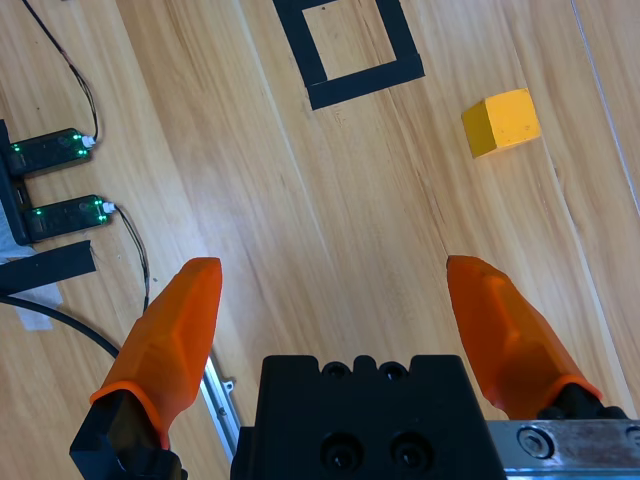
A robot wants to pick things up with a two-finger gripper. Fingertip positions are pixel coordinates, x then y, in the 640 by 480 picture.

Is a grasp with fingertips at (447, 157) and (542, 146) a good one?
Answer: Yes

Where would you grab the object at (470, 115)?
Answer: [[463, 169], [510, 85]]

